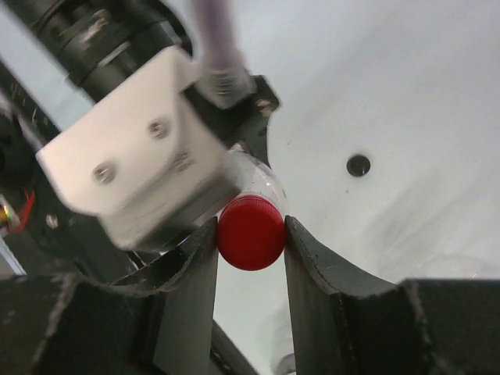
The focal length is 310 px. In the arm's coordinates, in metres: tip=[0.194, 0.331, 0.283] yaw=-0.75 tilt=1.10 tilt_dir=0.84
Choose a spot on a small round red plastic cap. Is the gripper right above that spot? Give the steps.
Small round red plastic cap: at (251, 230)
Where the gripper would land: (251, 223)
Gap right in the picture ~ 0.001 m
Gap up in the picture ~ -0.004 m
Picture right, in the arm's axes = (cos(yaw), sin(yaw)) = (cos(-0.75), sin(-0.75)) = (0.732, -0.682)
Picture up, in the arm's axes = (-sin(yaw), cos(yaw)) = (0.682, 0.732)
Move = gap right * picture right + gap up * picture up = 0.001 * (0.732, -0.682) + (-0.004) * (0.682, 0.732) = (-0.002, -0.004) m
Target = tip + move = (0.194, 0.331) + (-0.002, -0.004) = (0.192, 0.327) m
Length of the move = sqrt((-0.002)**2 + (-0.004)**2) = 0.004 m
Lined up (within 0.02 m)? 0.004 < 0.02, so yes
